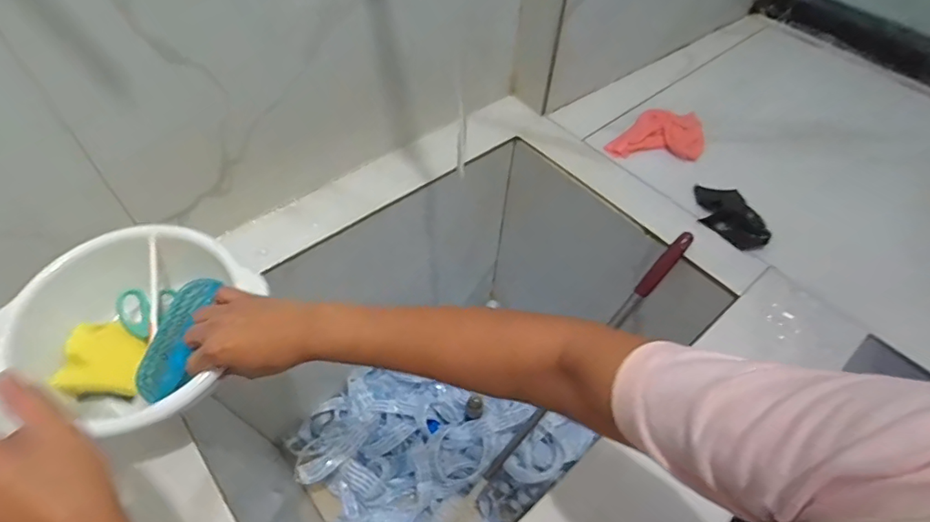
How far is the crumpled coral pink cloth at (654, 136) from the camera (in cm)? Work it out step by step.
Endpoints: (605, 145), (703, 150)
True size ≈ 15.8 cm
Size in pixels = √((703 − 605)² + (150 − 145)²) = 98 px
Focal length ≈ 510 px
Depth = focal length × true size ÷ size in pixels = 510 × 15.8 ÷ 98 = 82.2 cm
